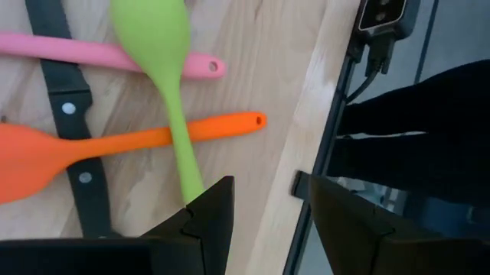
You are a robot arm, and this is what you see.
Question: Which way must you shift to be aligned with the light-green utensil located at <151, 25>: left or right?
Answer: left

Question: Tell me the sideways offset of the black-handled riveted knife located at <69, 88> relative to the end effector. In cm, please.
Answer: left 10.7

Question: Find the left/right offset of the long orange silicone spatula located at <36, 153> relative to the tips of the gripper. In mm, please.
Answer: left 112

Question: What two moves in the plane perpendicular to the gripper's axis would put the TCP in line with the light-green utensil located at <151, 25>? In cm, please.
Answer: left 6.2 and up 6.8

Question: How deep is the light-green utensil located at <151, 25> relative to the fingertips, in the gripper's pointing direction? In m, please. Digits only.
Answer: 0.049

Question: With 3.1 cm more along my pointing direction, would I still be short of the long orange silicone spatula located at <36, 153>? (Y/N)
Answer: N

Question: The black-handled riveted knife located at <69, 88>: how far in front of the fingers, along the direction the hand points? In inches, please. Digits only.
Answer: 1.5

